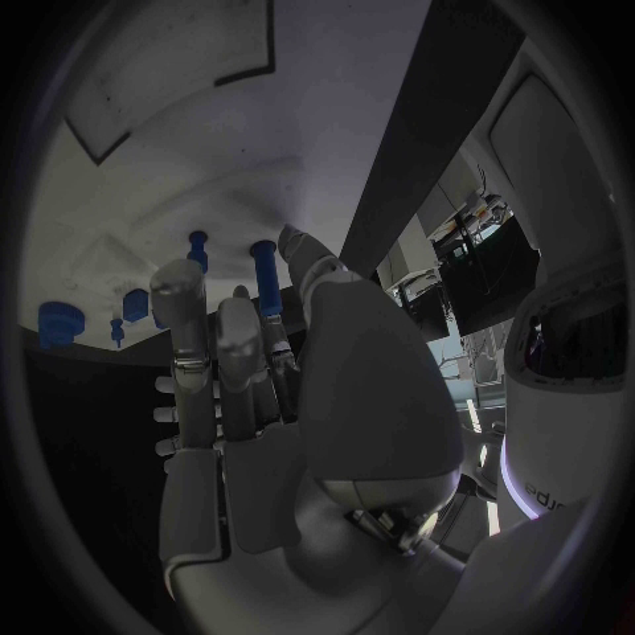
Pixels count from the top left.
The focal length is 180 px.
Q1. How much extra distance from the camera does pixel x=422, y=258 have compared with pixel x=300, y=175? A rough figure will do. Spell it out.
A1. forty-seven inches

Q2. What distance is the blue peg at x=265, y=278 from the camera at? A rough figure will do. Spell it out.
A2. five inches

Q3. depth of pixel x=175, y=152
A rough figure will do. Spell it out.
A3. two inches

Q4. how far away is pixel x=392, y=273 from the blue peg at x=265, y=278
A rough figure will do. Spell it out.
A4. fifty-six inches

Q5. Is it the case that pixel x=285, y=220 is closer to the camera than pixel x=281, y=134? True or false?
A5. false

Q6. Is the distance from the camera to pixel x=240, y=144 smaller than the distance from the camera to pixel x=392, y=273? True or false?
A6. true

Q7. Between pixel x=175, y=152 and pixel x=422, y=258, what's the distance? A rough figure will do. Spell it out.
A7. sixty-three inches

